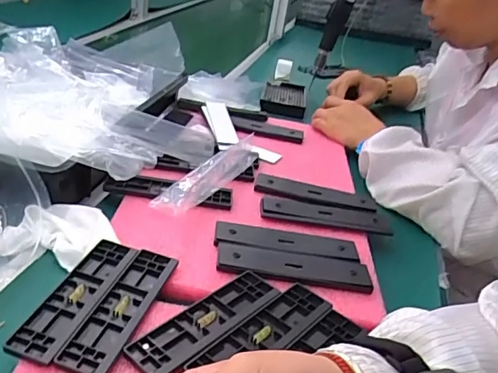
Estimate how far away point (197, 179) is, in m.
0.62
